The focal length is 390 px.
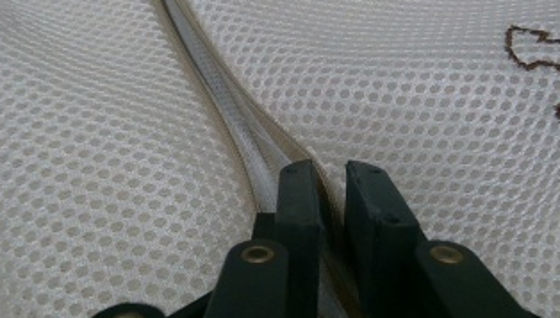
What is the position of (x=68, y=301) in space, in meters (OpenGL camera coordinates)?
(-0.049, -0.033, -0.091)

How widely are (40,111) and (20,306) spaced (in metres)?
0.05

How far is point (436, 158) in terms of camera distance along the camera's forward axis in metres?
0.11

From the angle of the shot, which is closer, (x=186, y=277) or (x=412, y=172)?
(x=186, y=277)

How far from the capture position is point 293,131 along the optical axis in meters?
0.10

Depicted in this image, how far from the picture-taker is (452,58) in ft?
0.39

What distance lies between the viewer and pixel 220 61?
11.4 cm

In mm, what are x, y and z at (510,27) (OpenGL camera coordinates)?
(73, 42, -120)

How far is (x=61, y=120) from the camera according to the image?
11.4 cm

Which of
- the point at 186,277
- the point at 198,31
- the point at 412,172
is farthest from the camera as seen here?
the point at 198,31

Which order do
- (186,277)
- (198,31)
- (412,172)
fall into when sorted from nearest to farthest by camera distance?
(186,277), (412,172), (198,31)

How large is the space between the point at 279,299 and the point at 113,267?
0.05 metres

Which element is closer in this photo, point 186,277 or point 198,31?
point 186,277

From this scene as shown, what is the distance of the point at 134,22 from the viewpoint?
143mm

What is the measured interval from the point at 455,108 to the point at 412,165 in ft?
0.07

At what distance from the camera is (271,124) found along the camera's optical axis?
0.10 metres

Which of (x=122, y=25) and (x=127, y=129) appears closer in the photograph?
(x=127, y=129)

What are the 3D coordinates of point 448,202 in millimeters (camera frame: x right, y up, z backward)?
(47, -12, -104)

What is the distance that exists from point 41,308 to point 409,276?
86 millimetres

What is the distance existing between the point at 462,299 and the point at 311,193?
0.04m

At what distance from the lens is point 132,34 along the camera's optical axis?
140 mm

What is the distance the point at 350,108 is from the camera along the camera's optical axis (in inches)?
4.56
